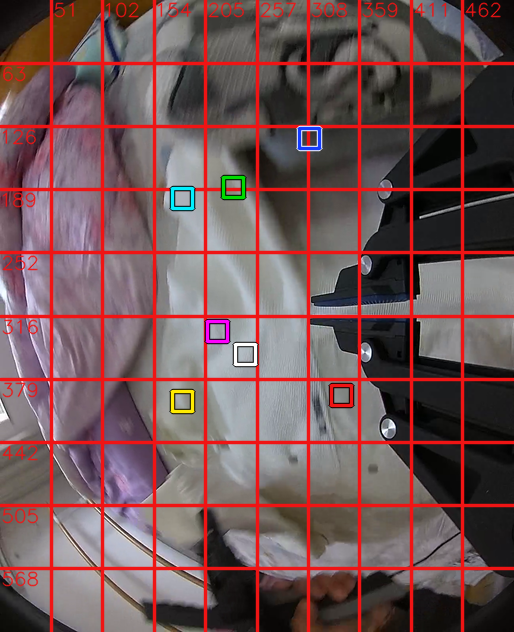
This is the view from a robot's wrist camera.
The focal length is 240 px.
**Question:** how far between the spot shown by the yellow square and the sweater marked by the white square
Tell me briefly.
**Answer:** Somewhere around 167 mm.

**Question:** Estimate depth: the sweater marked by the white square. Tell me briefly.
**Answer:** About 345 mm.

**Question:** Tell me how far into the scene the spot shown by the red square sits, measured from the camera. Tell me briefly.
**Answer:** 295 mm.

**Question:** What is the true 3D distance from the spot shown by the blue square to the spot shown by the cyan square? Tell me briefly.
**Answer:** roughly 190 mm

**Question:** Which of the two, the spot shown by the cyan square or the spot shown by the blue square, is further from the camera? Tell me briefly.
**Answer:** The spot shown by the cyan square lies farther out.

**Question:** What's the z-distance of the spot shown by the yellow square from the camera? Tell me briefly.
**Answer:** The depth is 408 mm.

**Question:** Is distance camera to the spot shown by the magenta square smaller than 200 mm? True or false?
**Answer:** false

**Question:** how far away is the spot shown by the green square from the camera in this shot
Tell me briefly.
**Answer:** The camera is 255 mm from the spot shown by the green square.

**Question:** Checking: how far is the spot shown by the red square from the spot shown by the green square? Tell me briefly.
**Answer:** I get 292 mm.

